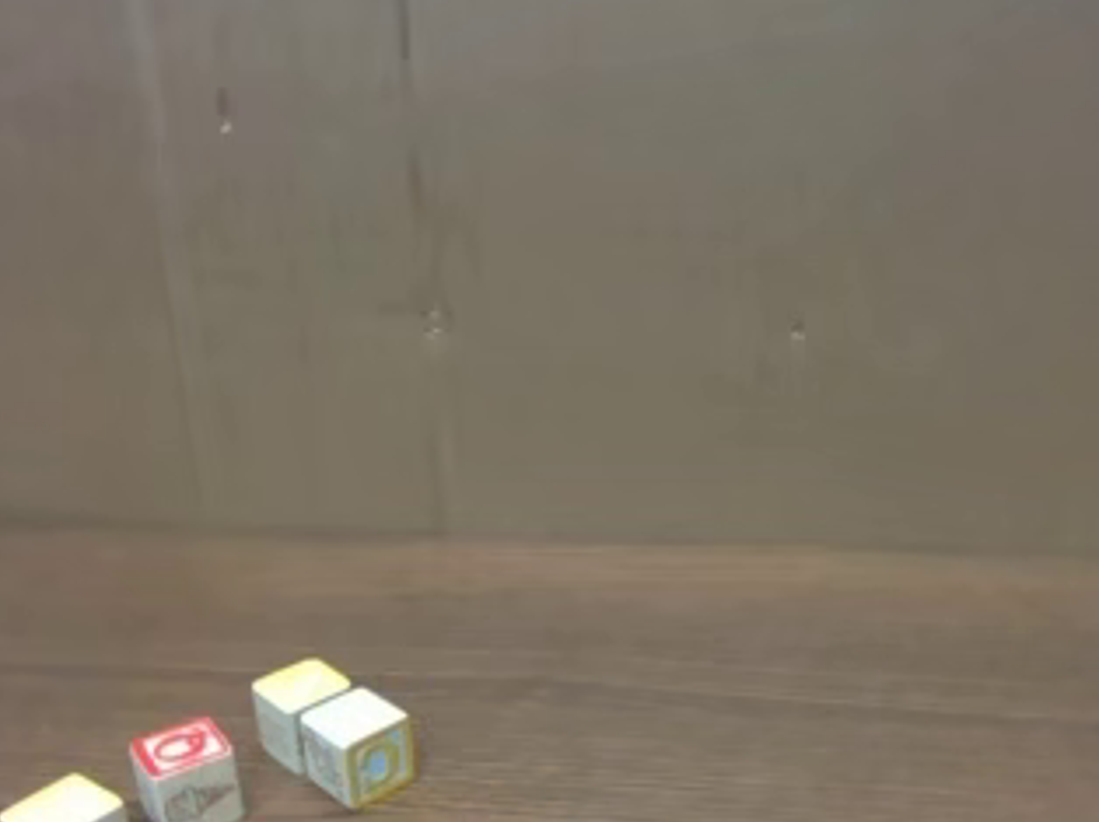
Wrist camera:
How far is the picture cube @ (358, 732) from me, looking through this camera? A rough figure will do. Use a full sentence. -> From the lens, the picture cube @ (358, 732) is about 42 cm away.
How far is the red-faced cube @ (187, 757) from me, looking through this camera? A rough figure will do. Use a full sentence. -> From the lens, the red-faced cube @ (187, 757) is about 41 cm away.
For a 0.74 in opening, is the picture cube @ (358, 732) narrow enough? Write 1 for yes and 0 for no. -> 0
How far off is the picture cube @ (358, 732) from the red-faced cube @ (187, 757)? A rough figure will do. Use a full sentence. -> Taking depth into account, the red-faced cube @ (187, 757) and the picture cube @ (358, 732) are 6 cm apart.
